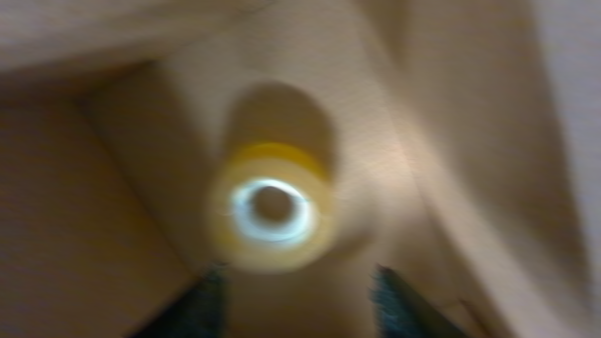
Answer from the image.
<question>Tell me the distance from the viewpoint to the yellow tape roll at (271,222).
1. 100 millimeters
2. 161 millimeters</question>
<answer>2</answer>
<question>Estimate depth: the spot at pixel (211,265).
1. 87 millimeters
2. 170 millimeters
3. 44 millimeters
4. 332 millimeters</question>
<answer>2</answer>
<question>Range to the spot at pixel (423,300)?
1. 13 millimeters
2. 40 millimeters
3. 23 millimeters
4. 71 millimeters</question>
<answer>4</answer>
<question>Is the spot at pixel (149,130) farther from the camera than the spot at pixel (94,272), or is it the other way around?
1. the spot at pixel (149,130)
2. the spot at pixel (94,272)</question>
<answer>1</answer>
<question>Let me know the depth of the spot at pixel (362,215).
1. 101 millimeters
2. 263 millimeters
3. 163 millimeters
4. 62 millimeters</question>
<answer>3</answer>
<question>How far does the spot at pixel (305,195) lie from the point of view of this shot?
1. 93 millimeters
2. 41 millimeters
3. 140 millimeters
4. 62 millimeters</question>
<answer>3</answer>
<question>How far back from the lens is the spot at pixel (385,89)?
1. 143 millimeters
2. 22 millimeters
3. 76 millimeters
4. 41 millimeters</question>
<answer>1</answer>
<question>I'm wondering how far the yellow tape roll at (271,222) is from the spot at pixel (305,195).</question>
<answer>31 millimeters</answer>
